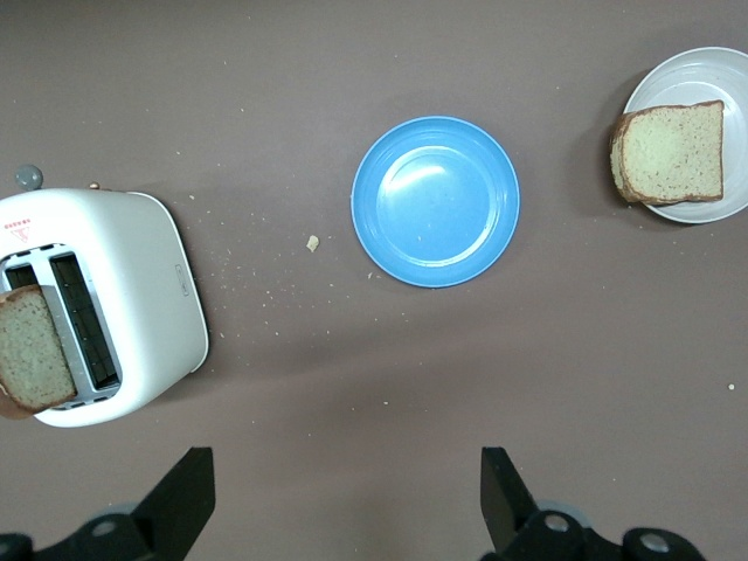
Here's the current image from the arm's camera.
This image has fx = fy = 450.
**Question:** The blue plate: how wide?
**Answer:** ~19.7 centimeters

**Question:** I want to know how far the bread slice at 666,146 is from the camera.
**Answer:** ~51.2 centimeters

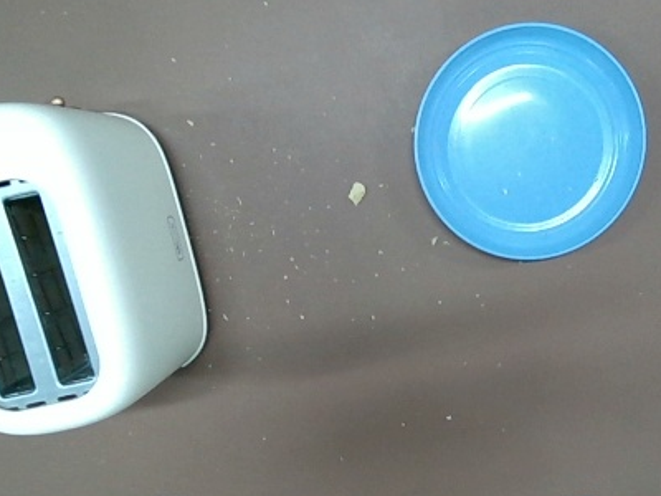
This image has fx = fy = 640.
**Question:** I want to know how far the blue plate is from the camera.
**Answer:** ~55.6 centimeters

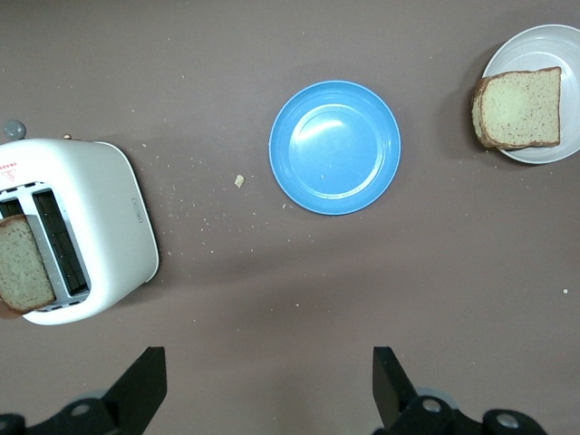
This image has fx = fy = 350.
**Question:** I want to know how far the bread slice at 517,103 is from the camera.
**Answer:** ~50.6 centimeters

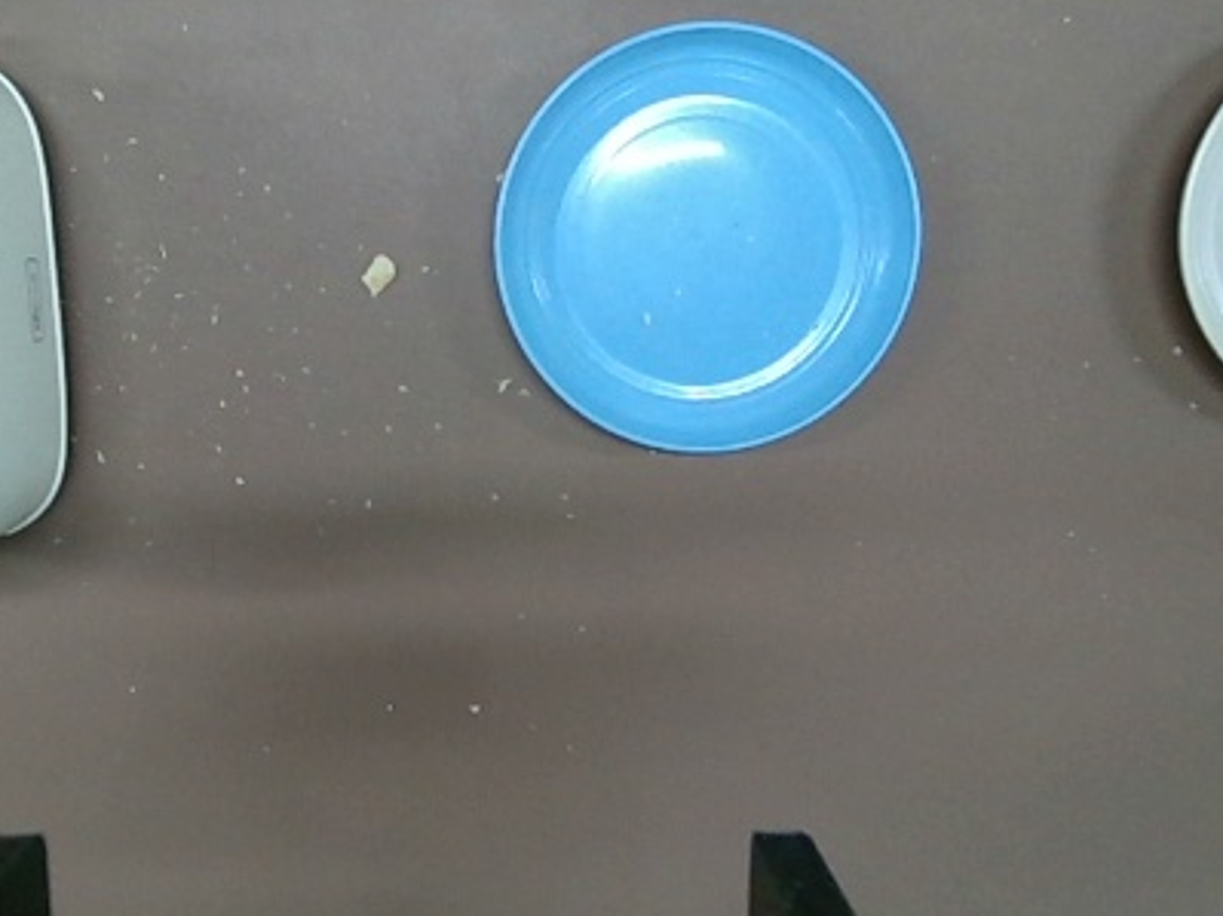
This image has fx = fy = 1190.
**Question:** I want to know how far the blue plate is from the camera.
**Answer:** ~56.0 centimeters

